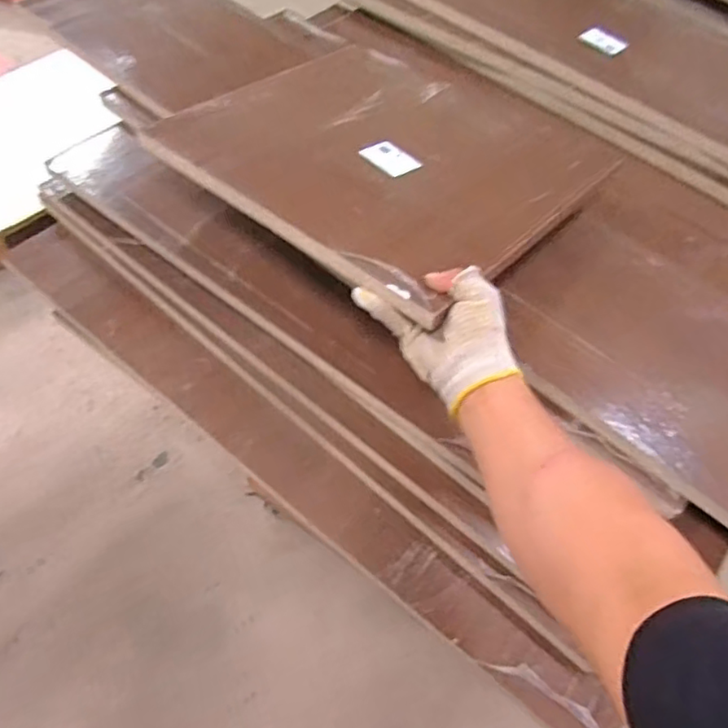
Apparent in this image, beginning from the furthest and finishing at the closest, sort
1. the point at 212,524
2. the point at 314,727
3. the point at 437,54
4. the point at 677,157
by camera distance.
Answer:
the point at 212,524 > the point at 314,727 > the point at 437,54 > the point at 677,157

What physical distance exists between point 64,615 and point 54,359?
1.887 ft

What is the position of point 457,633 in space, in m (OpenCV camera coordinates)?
(0.086, 0.247, 0.567)

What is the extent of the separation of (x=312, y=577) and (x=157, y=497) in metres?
0.379

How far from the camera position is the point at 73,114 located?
1.615 meters

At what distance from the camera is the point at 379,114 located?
72.4 centimetres

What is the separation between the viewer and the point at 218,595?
1.201 meters

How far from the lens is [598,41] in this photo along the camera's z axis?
0.881 meters

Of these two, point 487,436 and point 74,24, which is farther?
point 74,24

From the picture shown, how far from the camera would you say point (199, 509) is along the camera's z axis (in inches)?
51.05

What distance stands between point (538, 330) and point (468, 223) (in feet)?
0.432

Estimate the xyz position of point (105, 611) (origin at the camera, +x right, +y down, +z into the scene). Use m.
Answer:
(-0.492, 0.472, 1.174)

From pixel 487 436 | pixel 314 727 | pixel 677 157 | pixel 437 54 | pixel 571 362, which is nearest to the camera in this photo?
pixel 487 436

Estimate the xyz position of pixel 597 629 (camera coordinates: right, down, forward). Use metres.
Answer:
(0.135, 0.154, 0.356)

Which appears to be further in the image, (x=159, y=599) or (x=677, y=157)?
(x=159, y=599)

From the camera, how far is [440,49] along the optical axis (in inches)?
36.35

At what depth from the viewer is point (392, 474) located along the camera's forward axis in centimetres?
62.1

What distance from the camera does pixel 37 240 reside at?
765mm

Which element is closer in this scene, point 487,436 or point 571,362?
point 487,436

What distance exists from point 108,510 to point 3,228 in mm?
759

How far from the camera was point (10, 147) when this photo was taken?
1587 millimetres

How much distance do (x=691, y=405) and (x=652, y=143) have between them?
0.406 metres

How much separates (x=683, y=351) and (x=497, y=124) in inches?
13.36
